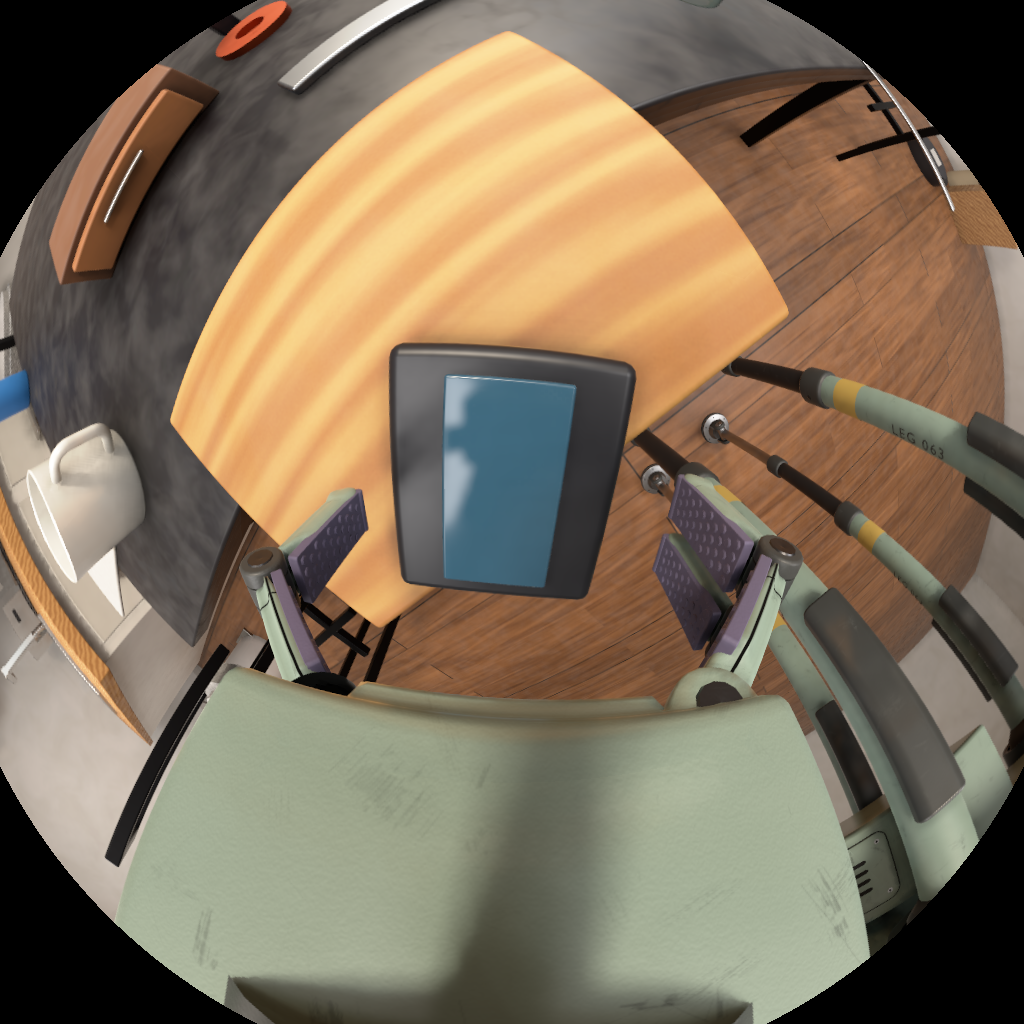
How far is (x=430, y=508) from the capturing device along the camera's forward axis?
0.150m

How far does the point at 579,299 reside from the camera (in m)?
0.124

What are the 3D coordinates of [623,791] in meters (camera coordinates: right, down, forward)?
(0.011, 0.029, 0.026)

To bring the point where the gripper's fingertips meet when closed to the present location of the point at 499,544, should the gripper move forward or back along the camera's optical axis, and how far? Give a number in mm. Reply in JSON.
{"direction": "forward", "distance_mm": 23}

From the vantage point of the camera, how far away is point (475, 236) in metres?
0.111

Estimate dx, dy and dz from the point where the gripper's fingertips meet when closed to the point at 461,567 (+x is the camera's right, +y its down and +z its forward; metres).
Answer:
(-0.025, 0.025, 0.030)

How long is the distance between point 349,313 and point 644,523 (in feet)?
3.579

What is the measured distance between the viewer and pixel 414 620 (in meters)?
1.326

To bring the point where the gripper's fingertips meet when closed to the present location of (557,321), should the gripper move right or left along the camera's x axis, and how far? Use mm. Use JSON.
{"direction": "right", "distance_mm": 18}

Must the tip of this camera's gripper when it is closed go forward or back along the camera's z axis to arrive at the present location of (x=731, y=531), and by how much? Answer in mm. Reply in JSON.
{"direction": "back", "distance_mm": 46}

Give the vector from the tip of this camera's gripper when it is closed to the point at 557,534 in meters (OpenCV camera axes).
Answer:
(0.019, 0.008, 0.023)

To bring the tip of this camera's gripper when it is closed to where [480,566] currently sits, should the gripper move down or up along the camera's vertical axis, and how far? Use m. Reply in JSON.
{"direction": "down", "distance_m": 0.024}

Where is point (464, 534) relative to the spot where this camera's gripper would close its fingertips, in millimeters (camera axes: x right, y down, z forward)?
(-22, 8, 21)

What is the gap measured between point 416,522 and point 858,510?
26.63 inches

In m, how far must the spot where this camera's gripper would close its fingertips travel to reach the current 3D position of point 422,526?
0.049

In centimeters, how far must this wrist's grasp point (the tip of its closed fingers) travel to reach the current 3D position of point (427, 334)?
8.7

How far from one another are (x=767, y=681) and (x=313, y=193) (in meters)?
2.609

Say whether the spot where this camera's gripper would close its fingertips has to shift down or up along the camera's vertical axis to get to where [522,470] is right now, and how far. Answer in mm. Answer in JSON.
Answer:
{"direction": "up", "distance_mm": 18}

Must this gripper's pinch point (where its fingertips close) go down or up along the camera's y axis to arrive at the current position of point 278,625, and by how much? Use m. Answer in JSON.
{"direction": "down", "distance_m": 0.024}

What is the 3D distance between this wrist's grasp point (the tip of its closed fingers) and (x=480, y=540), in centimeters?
2.9
